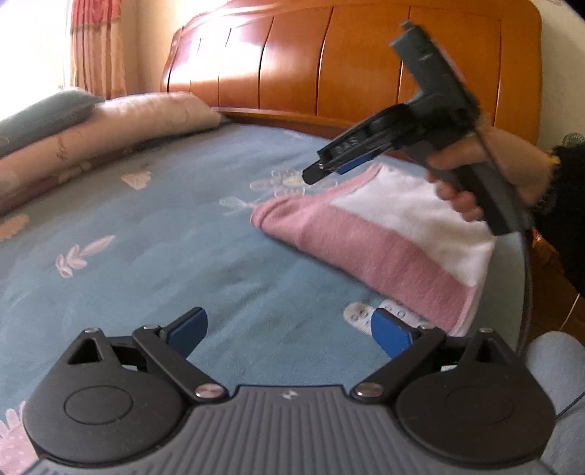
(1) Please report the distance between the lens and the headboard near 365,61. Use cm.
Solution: ~59.8 centimeters
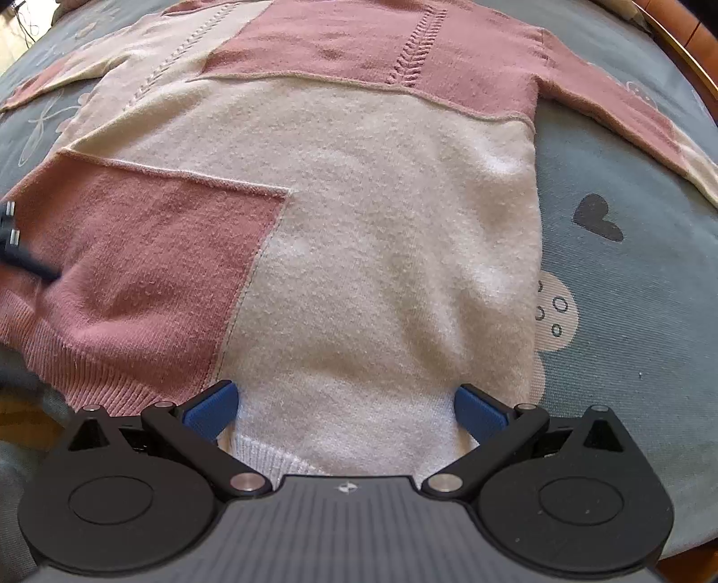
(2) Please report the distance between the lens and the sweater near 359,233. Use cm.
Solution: ~16.7 centimeters
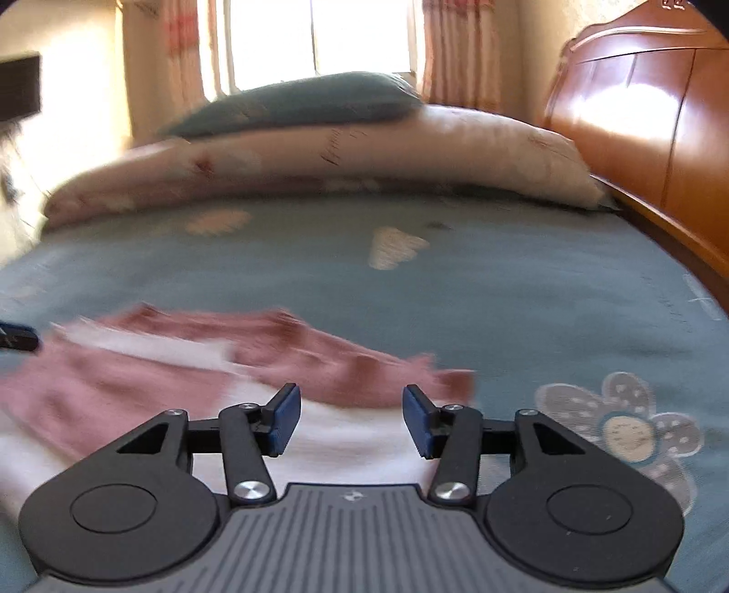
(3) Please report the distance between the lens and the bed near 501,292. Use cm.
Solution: ~33.3 centimeters
